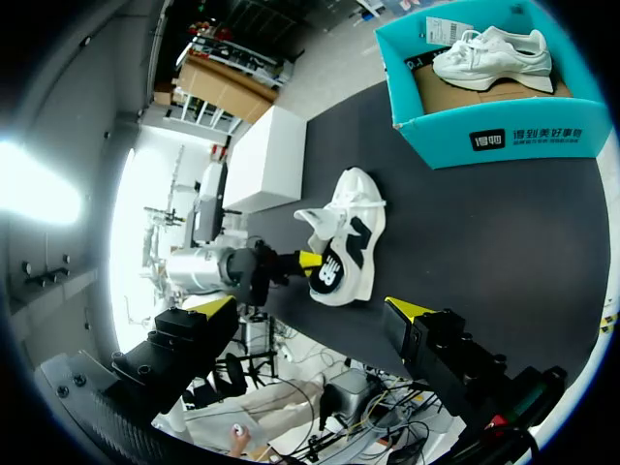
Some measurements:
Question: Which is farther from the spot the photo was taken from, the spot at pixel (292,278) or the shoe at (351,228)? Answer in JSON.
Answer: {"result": "spot at pixel (292,278)"}

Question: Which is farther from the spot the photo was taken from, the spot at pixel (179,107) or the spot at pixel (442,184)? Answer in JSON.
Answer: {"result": "spot at pixel (179,107)"}

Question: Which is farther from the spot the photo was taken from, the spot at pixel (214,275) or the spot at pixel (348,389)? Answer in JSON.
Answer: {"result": "spot at pixel (348,389)"}

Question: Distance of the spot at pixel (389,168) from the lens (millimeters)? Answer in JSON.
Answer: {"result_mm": 403}

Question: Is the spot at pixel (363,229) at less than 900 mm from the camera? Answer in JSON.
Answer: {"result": true}

